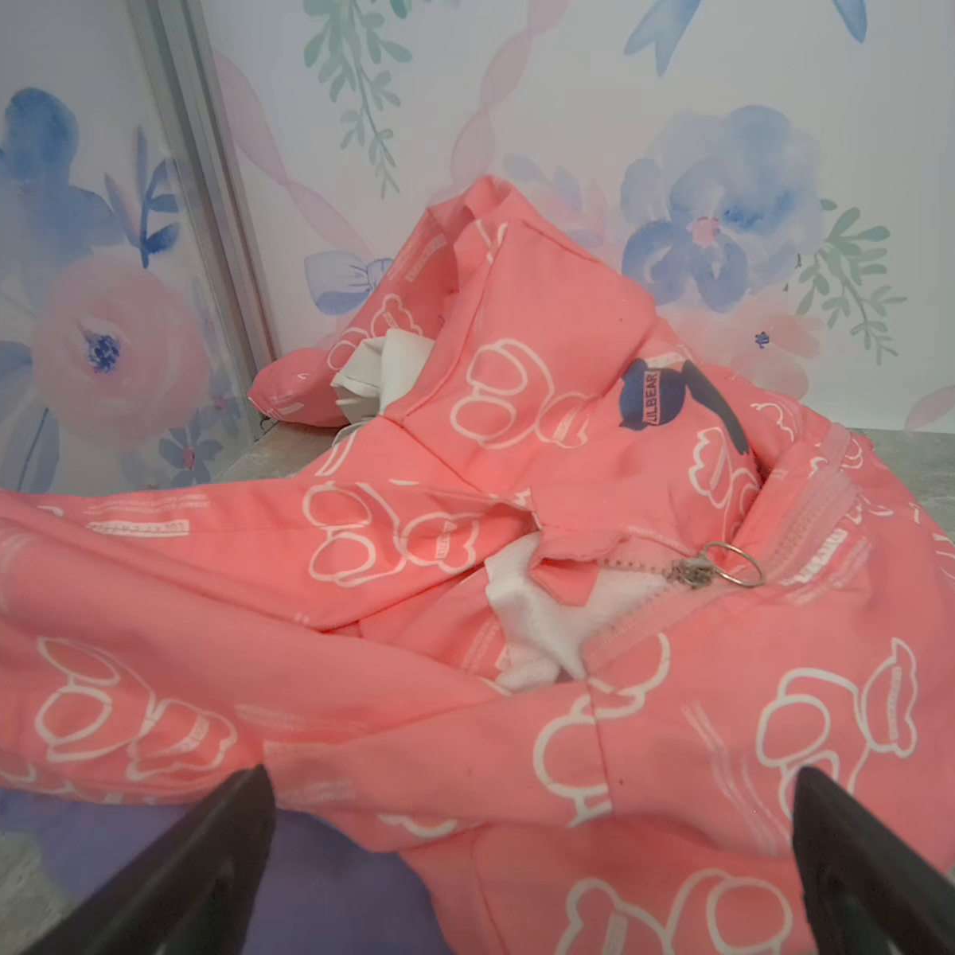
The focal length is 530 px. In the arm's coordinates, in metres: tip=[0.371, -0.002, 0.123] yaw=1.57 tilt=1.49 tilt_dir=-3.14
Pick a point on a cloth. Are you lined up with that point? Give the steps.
Cloth: at (128, 645)
Going straight down, the gripper lands at: (525, 925)
Error right in the picture ~ -0.104 m
Error up in the picture ~ 0.047 m
Picture right, in the arm's axes = (cos(yaw), sin(yaw)) = (cos(1.57), sin(1.57)) = (0.001, 1.000)
Picture up, in the arm's axes = (-sin(yaw), cos(yaw)) = (-1.000, 0.001)
Move = error right * picture right + error up * picture up = -0.104 * (0.001, 1.000) + 0.047 * (-1.000, 0.001) = (-0.047, -0.104) m
Target = tip + move = (0.371, -0.002) + (-0.047, -0.104) = (0.324, -0.106) m
Distance to move = sqrt((-0.047)**2 + (-0.104)**2) = 0.114 m
Lined up (within 0.02 m)? 0.114 >= 0.02, so no
